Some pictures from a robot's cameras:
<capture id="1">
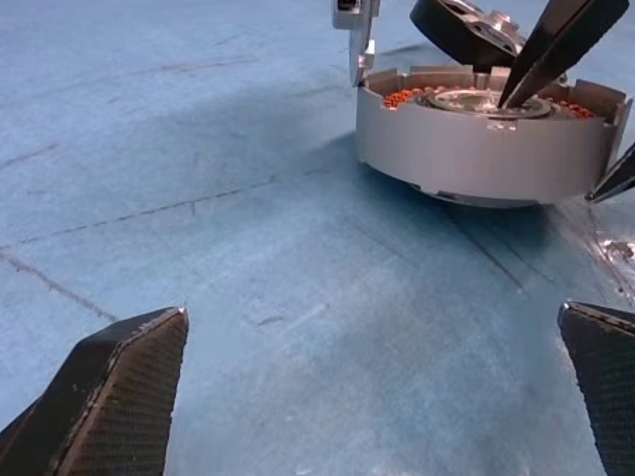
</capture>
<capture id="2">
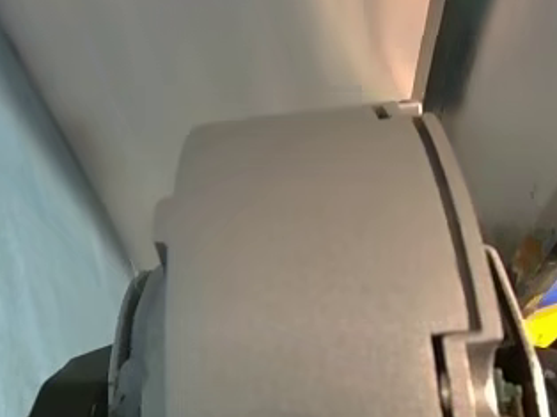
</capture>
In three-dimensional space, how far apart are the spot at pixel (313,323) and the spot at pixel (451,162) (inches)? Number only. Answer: 1.0
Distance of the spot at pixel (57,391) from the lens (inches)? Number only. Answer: 3.0
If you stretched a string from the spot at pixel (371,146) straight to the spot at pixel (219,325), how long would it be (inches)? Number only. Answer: 1.1
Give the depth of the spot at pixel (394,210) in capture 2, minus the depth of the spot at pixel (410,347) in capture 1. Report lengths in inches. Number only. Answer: -3.0
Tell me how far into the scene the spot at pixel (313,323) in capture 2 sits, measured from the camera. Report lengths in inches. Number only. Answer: 2.6
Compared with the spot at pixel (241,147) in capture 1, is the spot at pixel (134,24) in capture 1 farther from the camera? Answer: Yes.
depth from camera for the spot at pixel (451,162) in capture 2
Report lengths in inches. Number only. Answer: 3.2
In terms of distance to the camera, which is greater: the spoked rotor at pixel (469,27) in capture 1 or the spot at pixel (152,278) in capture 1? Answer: spoked rotor at pixel (469,27) in capture 1
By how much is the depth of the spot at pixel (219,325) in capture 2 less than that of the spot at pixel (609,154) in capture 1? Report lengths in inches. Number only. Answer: 4.5
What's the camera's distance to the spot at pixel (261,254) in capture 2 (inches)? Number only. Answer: 2.8
